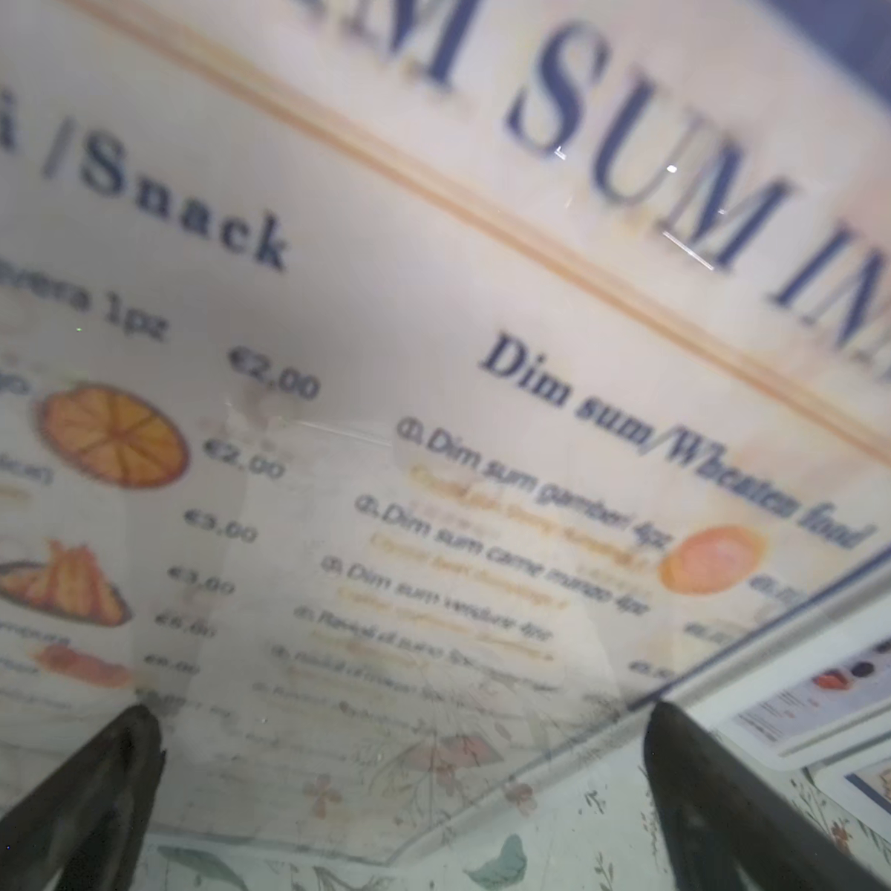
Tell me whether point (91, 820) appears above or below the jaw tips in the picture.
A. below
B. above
A. below
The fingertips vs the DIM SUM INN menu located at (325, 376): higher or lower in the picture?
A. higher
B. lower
B. lower
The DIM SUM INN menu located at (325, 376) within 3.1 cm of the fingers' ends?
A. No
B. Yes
A. No
